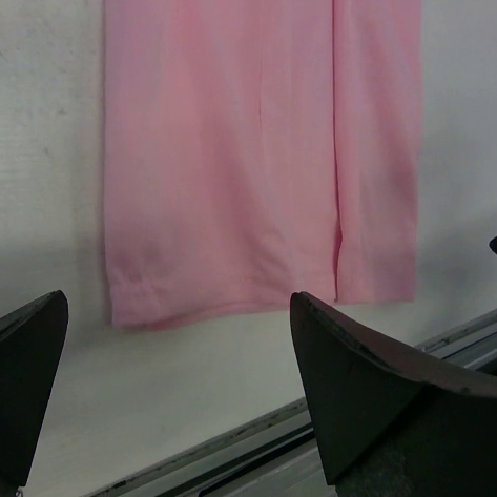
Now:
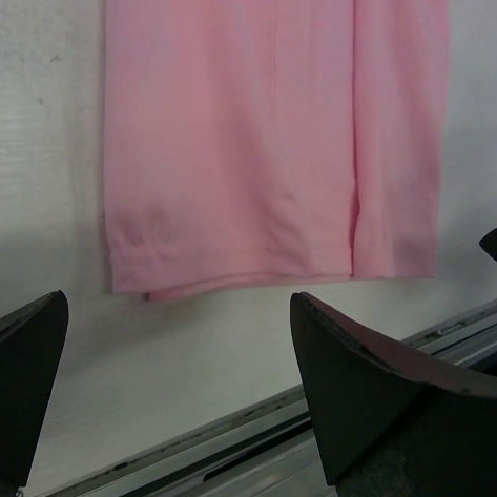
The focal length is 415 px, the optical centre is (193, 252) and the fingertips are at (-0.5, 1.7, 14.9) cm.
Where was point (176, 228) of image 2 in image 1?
[170, 263]
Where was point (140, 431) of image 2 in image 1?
[138, 451]
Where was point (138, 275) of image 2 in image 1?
[136, 309]
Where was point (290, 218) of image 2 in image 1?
[275, 251]
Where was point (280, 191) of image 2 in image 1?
[266, 227]
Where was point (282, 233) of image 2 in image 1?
[269, 265]
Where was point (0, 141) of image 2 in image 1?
[10, 188]
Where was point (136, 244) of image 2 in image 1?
[133, 280]
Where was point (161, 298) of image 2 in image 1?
[157, 328]
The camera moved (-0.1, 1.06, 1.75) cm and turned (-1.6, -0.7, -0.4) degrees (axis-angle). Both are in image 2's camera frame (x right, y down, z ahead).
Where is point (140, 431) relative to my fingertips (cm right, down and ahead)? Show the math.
In image 1: (138, 451)
Lens distortion: small
Corrected for the turn = (138, 451) rotated by (1.6, 0.7, 0.4) degrees = (142, 436)
Shift in y = 436 − 431 = 5 px, too small to triangulate
Depth ≈ 20.7 cm
Right of the camera = (x − centre x) × depth ÷ focal length = (140 − 193) × 20.7 ÷ 415 = -2.6 cm
Down from the camera = (y − centre y) × depth ÷ focal length = (431 − 252) × 20.7 ÷ 415 = 8.9 cm
Offset = (right, down, depth) − fingertips = (-2.6, 8.9, 20.7) − (-0.5, 1.7, 14.9) = (-2.1, 7.2, 5.8) cm
If I closed now, would that point be between the fingertips? no
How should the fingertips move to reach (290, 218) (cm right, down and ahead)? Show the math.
In image 1: (275, 251)
Lens distortion: small
Corrected for the turn = (275, 251) rotated by (1.6, 0.7, 0.4) degrees = (280, 240)
Shift in y = 240 − 218 = 22 px
Pixels from centre = 240 − 252 = -12 px
Depth = (focal length × move down − pixels from centre × move ahead) ÷ shift = (415 × 1.06 − (-12) × 1.75) ÷ 22 = (439.9 − (-21)) ÷ 22 = 460.9 ÷ 22 = 20.9 cm
Right of the camera = (x − centre x) × depth ÷ focal length = (290 − 193) × 20.9 ÷ 415 = 4.9 cm
Down from the camera = (y − centre y) × depth ÷ focal length = (218 − 252) × 20.9 ÷ 415 = -1.7 cm
Offset = (right, down, depth) − fingertips = (4.9, -1.7, 20.9) − (-0.5, 1.7, 14.9) = (5.4, -3.4, 6.0) cm
If I closed now, would that point be between the fingertips? no
